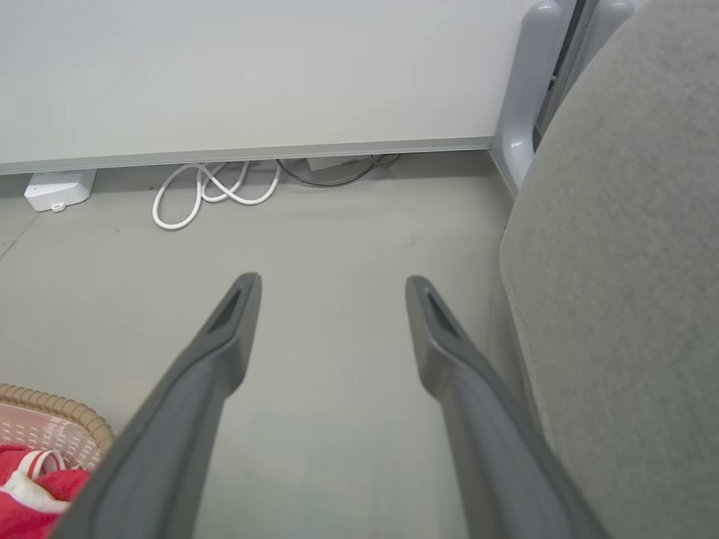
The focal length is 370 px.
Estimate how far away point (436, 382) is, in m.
0.08
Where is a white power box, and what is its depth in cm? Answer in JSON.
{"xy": [58, 190], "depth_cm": 58.1}
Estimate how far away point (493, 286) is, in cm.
44.0
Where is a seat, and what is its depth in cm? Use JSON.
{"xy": [684, 263], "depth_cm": 12.3}
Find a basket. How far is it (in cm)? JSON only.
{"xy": [10, 393], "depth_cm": 22.4}
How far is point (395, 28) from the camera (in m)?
0.41
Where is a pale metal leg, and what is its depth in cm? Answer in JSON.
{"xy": [523, 75], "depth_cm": 43.6}
